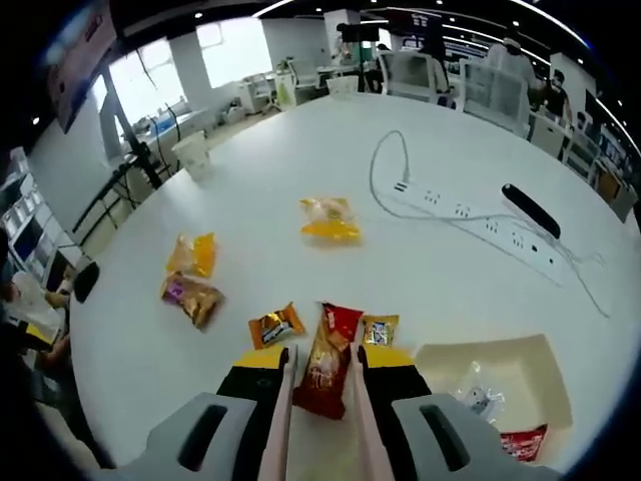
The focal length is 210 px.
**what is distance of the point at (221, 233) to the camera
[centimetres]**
I'd estimate 24.2 centimetres.

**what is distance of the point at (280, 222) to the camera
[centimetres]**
I'd estimate 23.9 centimetres.

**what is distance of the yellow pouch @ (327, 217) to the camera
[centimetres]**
I'd estimate 20.3 centimetres.

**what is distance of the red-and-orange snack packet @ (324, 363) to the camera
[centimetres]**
I'd estimate 13.1 centimetres.

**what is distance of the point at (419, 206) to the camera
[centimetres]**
I'd estimate 22.7 centimetres.

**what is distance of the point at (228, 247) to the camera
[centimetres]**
I'd estimate 22.7 centimetres.

